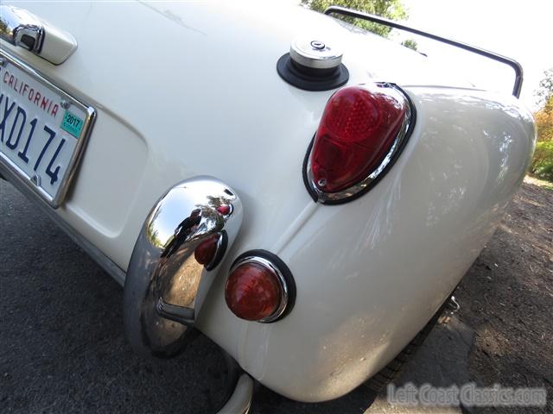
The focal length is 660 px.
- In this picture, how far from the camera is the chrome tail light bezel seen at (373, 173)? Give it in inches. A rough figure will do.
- around 28 inches
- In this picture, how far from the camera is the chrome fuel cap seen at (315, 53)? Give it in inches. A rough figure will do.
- around 32 inches
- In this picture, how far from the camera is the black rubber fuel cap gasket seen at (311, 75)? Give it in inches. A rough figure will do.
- around 32 inches
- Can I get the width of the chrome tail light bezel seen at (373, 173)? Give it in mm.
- around 102 millimeters
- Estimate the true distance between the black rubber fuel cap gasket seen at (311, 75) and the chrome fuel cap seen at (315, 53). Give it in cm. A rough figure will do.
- around 3 centimeters
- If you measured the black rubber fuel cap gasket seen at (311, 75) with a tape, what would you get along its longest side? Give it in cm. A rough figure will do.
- around 9 centimeters
